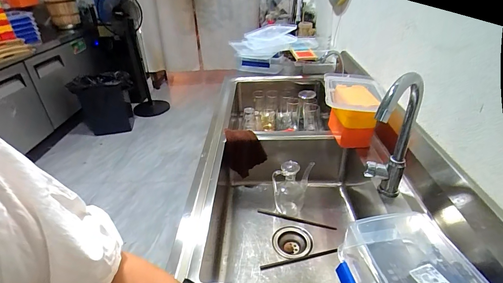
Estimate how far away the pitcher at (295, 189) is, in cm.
88.3
